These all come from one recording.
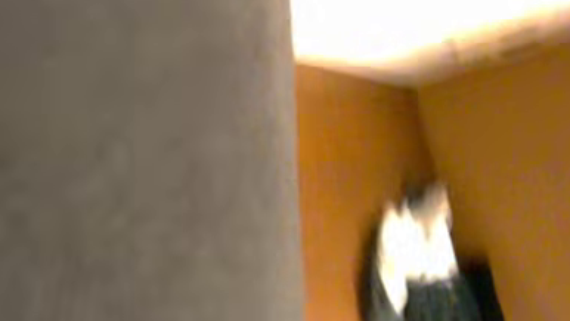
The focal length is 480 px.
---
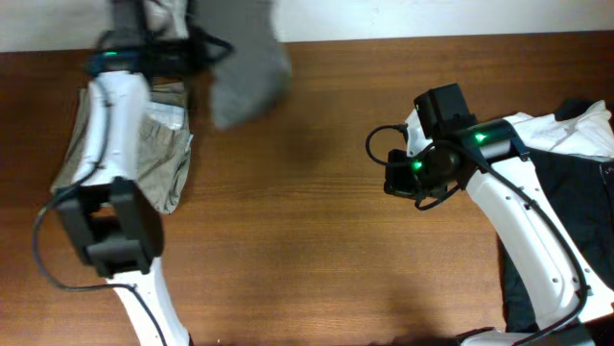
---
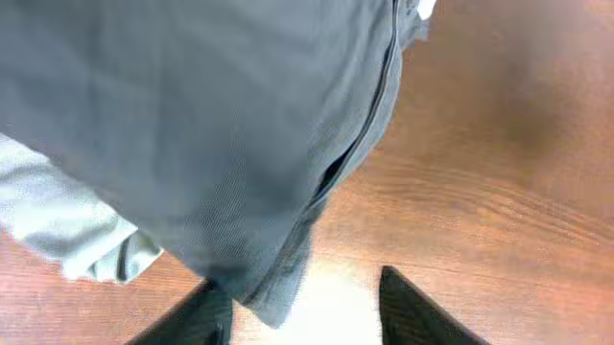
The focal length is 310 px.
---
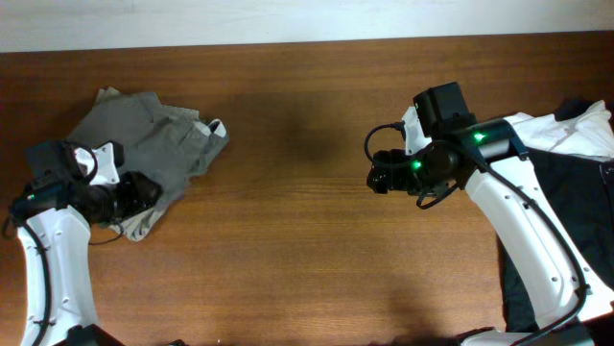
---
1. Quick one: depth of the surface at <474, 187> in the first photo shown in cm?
about 99.6 cm
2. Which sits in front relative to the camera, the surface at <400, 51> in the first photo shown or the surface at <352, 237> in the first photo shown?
the surface at <352, 237> in the first photo shown
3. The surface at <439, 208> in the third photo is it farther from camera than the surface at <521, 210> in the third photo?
no
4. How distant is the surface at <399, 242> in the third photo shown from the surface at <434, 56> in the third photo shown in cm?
about 17.7 cm
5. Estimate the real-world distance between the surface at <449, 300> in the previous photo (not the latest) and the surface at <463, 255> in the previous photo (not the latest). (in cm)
about 4.9 cm
